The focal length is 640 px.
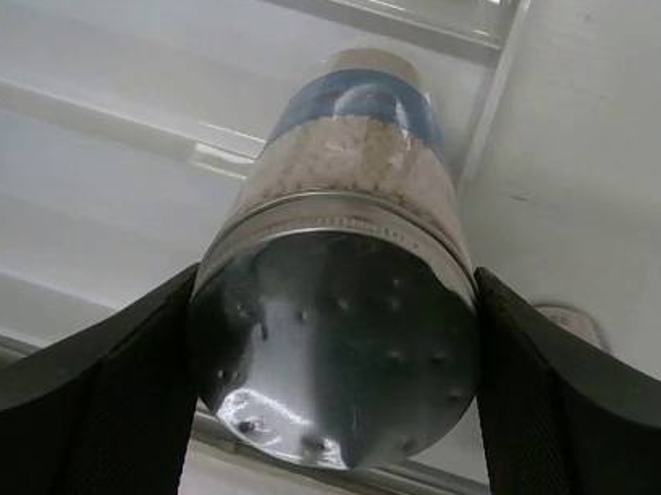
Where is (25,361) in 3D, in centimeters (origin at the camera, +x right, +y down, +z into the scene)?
(-4.4, 1.6, 9.5)

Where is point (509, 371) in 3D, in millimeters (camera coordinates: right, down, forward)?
(30, 21, 107)

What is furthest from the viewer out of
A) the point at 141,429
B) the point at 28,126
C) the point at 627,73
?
the point at 28,126

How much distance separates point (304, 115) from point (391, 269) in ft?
0.224

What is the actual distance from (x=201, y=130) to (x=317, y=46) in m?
0.067

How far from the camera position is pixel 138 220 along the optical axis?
1.028 ft

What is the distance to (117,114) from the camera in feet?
0.964

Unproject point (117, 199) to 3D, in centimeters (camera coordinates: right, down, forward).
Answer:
(-10.3, -2.3, 31.1)

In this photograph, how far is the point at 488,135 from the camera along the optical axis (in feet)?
0.890

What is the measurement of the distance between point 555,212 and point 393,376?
0.617 ft

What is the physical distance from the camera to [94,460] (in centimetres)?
8.9

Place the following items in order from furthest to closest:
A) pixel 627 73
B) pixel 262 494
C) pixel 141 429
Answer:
pixel 262 494
pixel 627 73
pixel 141 429

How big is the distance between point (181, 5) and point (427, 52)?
10.7cm

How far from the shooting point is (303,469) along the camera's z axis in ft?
1.187

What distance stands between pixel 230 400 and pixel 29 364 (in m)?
0.042

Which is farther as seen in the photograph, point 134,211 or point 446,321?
point 134,211

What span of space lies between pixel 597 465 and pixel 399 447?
0.061 m

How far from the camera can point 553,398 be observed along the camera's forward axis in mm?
83

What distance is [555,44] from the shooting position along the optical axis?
253 millimetres

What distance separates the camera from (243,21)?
0.878ft

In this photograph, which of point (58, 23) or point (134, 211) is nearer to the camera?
point (58, 23)

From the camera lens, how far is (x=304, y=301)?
0.371 feet

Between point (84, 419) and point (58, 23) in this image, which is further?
point (58, 23)
